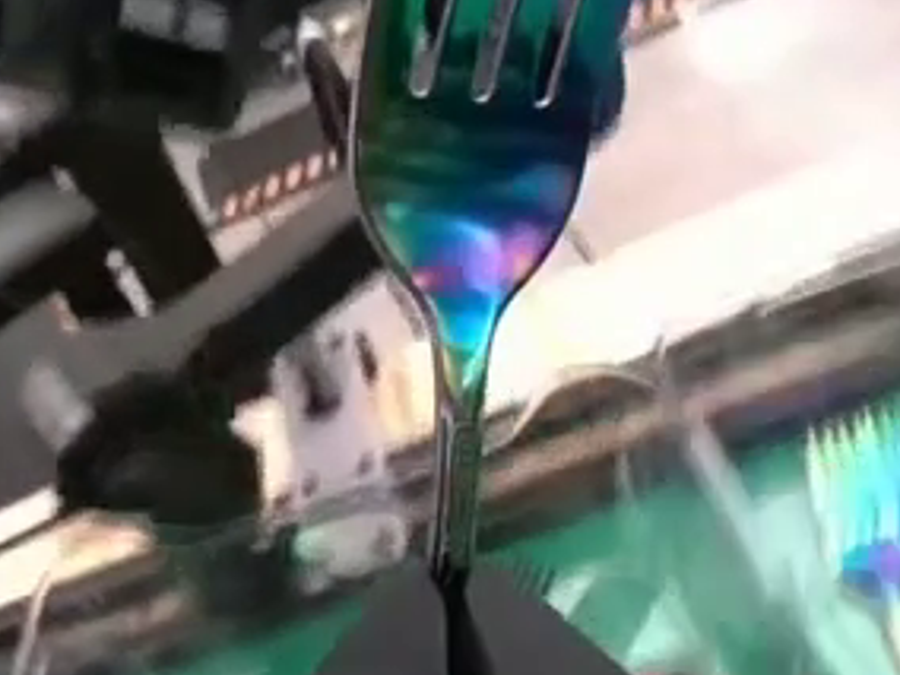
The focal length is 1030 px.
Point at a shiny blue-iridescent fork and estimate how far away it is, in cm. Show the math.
Pixel: (489, 68)
Endpoints: (352, 171), (564, 223)
Size in pixels = sqrt((564 - 352)**2 + (223 - 171)**2) = 218 px
Real size ~ 2.2 cm
Distance = focal length * real size / size in pixels = 1030 * 2.2 / 218 = 10.4 cm
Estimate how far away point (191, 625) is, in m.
0.501
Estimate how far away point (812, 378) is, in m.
0.456
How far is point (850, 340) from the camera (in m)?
0.462
